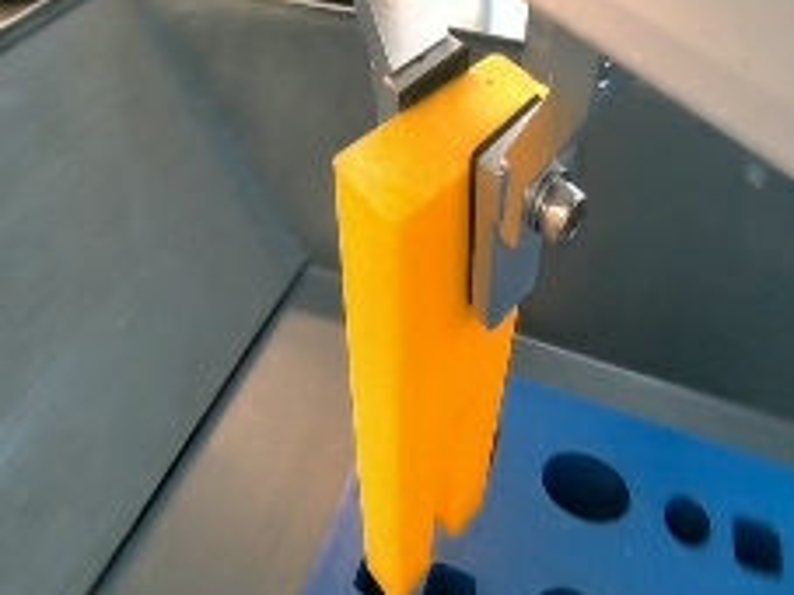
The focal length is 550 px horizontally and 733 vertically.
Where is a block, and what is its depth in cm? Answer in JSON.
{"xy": [428, 376], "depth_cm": 15.4}
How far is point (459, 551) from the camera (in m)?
0.266
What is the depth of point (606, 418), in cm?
30.7
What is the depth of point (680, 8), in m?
0.067
